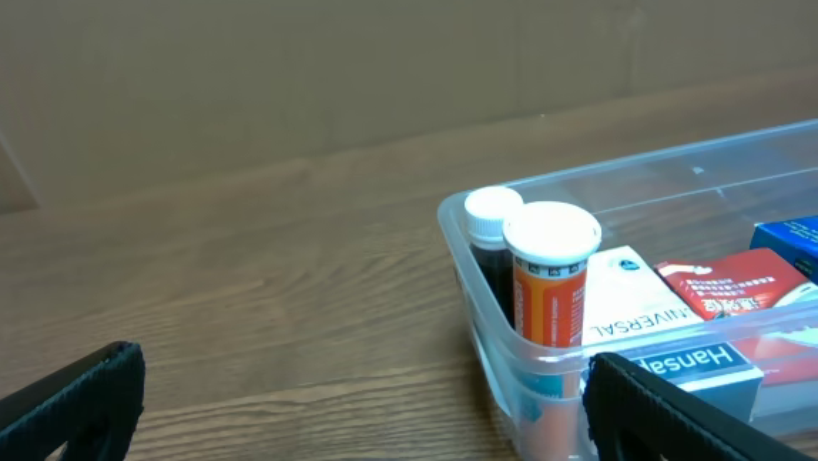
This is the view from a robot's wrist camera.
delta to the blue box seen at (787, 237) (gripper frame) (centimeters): right: 27, down: 7, forward: 18
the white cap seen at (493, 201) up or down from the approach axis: down
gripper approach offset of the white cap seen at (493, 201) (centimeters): 14
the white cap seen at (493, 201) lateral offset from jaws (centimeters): right: 7
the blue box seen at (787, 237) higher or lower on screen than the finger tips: higher
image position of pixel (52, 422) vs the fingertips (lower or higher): lower
